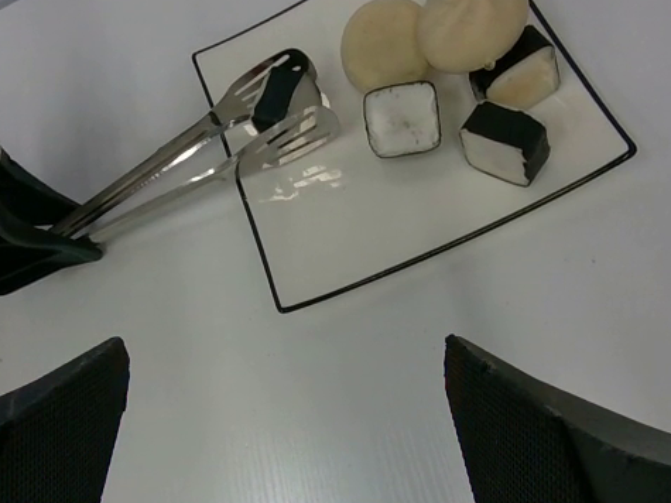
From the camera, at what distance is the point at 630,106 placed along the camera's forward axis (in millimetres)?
336

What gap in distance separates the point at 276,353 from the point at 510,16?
0.230m

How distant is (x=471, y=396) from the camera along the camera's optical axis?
130mm

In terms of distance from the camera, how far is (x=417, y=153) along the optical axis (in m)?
0.355

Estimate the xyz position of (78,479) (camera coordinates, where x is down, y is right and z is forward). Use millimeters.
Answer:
(48, -53, 109)

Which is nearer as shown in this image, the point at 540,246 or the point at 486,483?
the point at 486,483

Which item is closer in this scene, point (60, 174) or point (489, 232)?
point (489, 232)

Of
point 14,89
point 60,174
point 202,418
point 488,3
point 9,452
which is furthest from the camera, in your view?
point 14,89

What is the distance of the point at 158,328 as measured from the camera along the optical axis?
0.374 metres

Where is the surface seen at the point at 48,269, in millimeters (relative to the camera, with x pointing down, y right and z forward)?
(13, -207, 381)

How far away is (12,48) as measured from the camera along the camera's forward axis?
1.662 ft

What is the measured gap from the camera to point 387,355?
1.077 feet

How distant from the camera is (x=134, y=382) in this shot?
0.367m

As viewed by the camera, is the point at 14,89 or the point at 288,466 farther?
the point at 14,89

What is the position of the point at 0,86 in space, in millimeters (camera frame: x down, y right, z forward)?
(-154, -312, 495)

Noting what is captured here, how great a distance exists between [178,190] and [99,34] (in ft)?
0.615

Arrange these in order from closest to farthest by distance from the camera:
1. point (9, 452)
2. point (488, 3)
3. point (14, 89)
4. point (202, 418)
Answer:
1. point (9, 452)
2. point (488, 3)
3. point (202, 418)
4. point (14, 89)

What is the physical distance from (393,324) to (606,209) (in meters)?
0.135

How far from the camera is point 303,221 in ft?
1.199

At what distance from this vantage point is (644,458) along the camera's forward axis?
0.237 feet

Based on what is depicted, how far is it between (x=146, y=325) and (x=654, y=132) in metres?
0.338

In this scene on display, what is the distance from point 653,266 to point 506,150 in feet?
0.329

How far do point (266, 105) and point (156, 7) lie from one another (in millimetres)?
204
